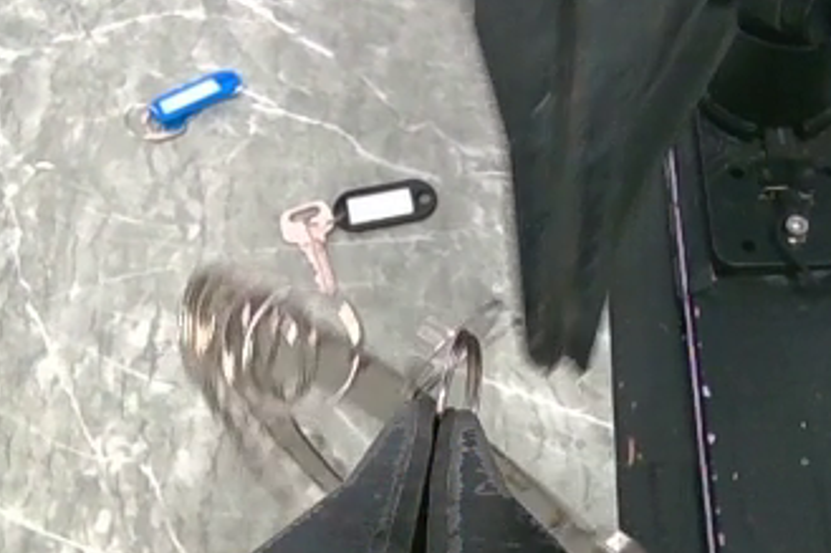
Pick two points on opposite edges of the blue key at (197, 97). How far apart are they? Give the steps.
True size ≈ 5.1 cm
Endpoints: (152, 120), (242, 75)
Size in pixels = √((242 - 152)² + (120 - 75)²) = 101 px
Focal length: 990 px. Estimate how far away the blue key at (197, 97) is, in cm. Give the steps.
Distance = focal length · true size / size in pixels = 990 · 5.1 / 101 = 50.0 cm
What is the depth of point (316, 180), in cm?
47.9
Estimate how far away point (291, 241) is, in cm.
46.1
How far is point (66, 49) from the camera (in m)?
0.539
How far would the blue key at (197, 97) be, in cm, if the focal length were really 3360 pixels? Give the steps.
Distance = focal length · true size / size in pixels = 3360 · 5.1 / 101 = 169.7 cm
